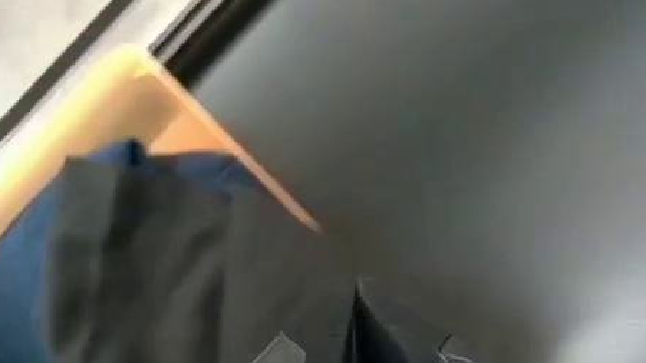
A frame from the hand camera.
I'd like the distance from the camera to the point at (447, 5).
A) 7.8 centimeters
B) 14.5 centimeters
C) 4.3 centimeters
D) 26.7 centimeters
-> D
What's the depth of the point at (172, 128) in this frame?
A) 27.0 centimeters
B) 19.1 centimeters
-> A
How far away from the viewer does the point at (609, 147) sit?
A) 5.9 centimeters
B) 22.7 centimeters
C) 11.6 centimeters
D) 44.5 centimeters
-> B
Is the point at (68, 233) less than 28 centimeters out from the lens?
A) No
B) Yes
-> B
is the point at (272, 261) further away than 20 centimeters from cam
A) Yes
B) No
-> B
